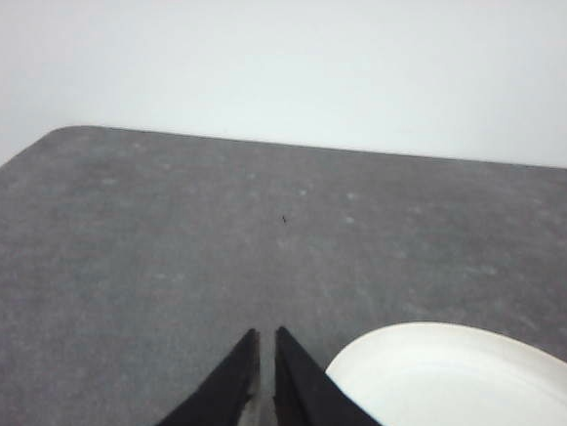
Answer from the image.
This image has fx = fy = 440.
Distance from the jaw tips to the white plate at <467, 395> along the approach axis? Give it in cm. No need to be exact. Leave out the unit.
13
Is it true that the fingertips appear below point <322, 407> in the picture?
no
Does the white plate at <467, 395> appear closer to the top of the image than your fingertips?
no
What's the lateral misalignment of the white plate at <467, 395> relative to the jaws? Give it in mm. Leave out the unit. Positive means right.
131
